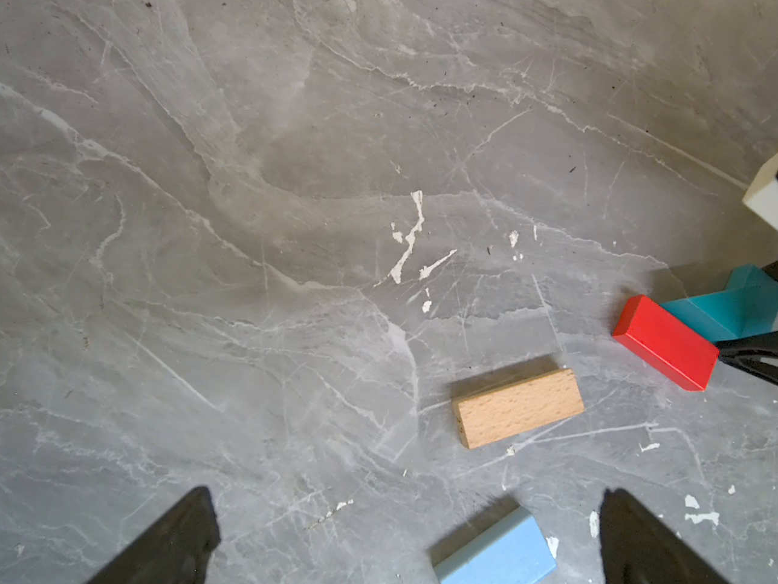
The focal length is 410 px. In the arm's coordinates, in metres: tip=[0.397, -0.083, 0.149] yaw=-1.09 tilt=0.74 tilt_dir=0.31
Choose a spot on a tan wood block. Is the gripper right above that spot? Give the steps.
Tan wood block: at (541, 400)
Going straight down, the gripper lands at: (361, 447)
Error right in the picture ≈ 0.104 m
Error up in the picture ≈ 0.024 m
Picture right, in the arm's axes = (cos(yaw), sin(yaw)) = (cos(-1.09), sin(-1.09)) = (0.462, -0.887)
Picture up, in the arm's axes = (-sin(yaw), cos(yaw)) = (0.887, 0.462)
Move = error right × picture right + error up × picture up = 0.104 × (0.462, -0.887) + 0.024 × (0.887, 0.462) = (0.069, -0.081) m
New position = tip + move = (0.397, -0.083) + (0.069, -0.081) = (0.466, -0.164) m
Length of the move = √(0.069² + (-0.081)²) = 0.106 m
Lined up (within 0.02 m)? 0.106 ≥ 0.02, so no
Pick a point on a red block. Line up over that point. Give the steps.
Red block: at (650, 331)
Going straight down, the gripper lands at: (361, 447)
Error right in the picture ≈ 0.179 m
Error up in the picture ≈ 0.062 m
Picture right, in the arm's axes = (cos(yaw), sin(yaw)) = (cos(-1.09), sin(-1.09)) = (0.462, -0.887)
Picture up, in the arm's axes = (-sin(yaw), cos(yaw)) = (0.887, 0.462)
Move = error right × picture right + error up × picture up = 0.179 × (0.462, -0.887) + 0.062 × (0.887, 0.462) = (0.138, -0.130) m
New position = tip + move = (0.397, -0.083) + (0.138, -0.130) = (0.535, -0.213) m
Length of the move = √(0.138² + (-0.130)²) = 0.190 m
Lined up before moving (within 0.02 m)? 0.190 ≥ 0.02, so no
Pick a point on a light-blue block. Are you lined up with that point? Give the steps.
Light-blue block: at (502, 563)
Going straight down, the gripper lands at: (361, 447)
Error right in the picture ≈ 0.074 m
Error up in the picture ≈ -0.054 m
Picture right, in the arm's axes = (cos(yaw), sin(yaw)) = (cos(-1.09), sin(-1.09)) = (0.462, -0.887)
Picture up, in the arm's axes = (-sin(yaw), cos(yaw)) = (0.887, 0.462)
Move = error right × picture right + error up × picture up = 0.074 × (0.462, -0.887) + (-0.054) × (0.887, 0.462) = (-0.014, -0.091) m
New position = tip + move = (0.397, -0.083) + (-0.014, -0.091) = (0.383, -0.174) m
Length of the move = √((-0.014)² + (-0.091)²) = 0.092 m
Lined up (within 0.02 m)? 0.092 ≥ 0.02, so no
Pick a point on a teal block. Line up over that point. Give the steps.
Teal block: at (739, 311)
Going straight down, the gripper lands at: (361, 447)
Error right in the picture ≈ 0.231 m
Error up in the picture ≈ 0.073 m
Picture right, in the arm's axes = (cos(yaw), sin(yaw)) = (cos(-1.09), sin(-1.09)) = (0.462, -0.887)
Picture up, in the arm's axes = (-sin(yaw), cos(yaw)) = (0.887, 0.462)
Move = error right × picture right + error up × picture up = 0.231 × (0.462, -0.887) + 0.073 × (0.887, 0.462) = (0.171, -0.171) m
New position = tip + move = (0.397, -0.083) + (0.171, -0.171) = (0.568, -0.254) m
Length of the move = √(0.171² + (-0.171)²) = 0.242 m
Lined up before moving (within 0.02 m)? 0.242 ≥ 0.02, so no
